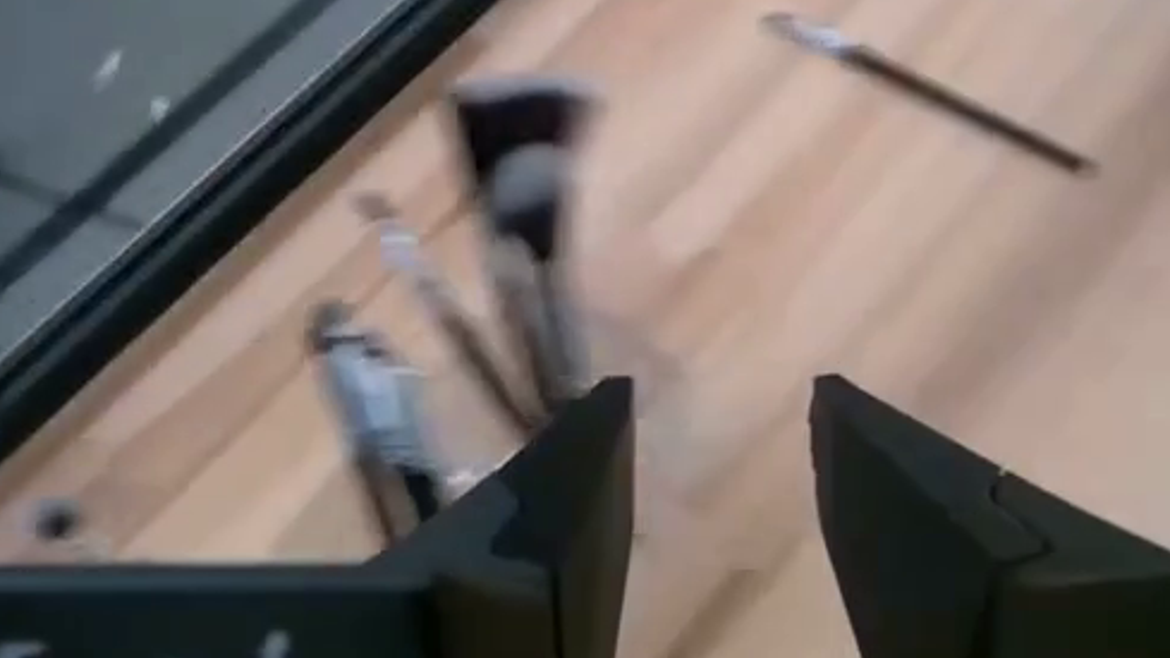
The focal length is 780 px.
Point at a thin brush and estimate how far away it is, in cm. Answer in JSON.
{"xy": [821, 39], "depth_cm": 32.8}
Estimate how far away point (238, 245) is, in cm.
32.5
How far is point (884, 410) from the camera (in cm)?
9.2
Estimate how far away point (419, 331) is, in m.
0.301
